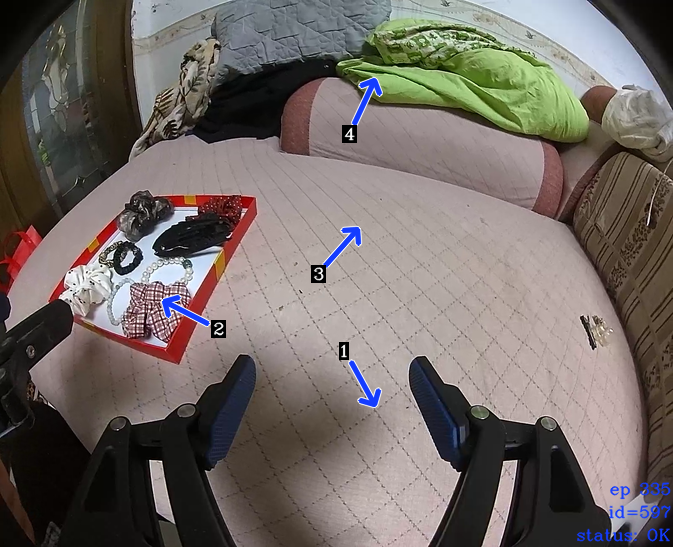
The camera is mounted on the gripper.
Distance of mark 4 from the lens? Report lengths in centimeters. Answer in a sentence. The depth at mark 4 is 43.6 cm.
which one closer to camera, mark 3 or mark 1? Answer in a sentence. Of mark 3 and mark 1, nearest the camera position is mark 1.
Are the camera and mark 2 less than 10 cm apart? Nope
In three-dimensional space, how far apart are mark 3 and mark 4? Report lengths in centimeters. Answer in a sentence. The Euclidean distance from mark 3 to mark 4 measures 39.7 cm.
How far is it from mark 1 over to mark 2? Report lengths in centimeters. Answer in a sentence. The segment joining mark 1 and mark 2 has a length of 22.2 cm.
